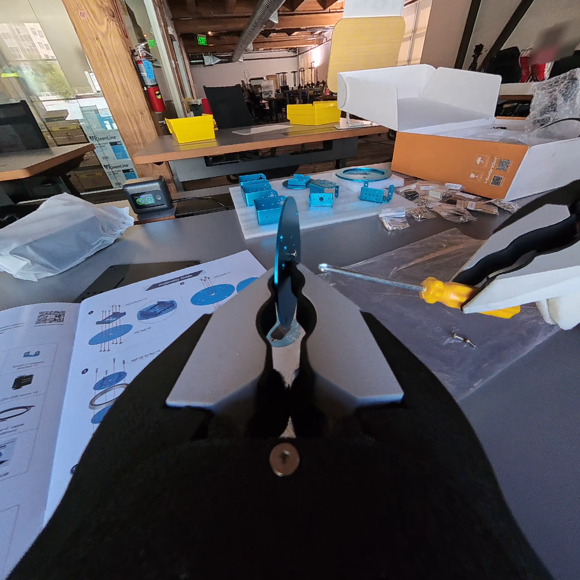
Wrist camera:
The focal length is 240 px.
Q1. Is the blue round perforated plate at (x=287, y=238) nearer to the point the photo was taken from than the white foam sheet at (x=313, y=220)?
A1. yes

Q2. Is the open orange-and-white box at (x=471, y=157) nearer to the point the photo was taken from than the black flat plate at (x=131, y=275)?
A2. no

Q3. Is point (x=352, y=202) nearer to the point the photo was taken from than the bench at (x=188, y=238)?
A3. no

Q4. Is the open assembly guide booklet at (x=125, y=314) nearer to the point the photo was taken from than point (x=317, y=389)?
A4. no

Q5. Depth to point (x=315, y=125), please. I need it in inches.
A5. 55 inches

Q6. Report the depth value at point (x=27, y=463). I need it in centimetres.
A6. 15 centimetres

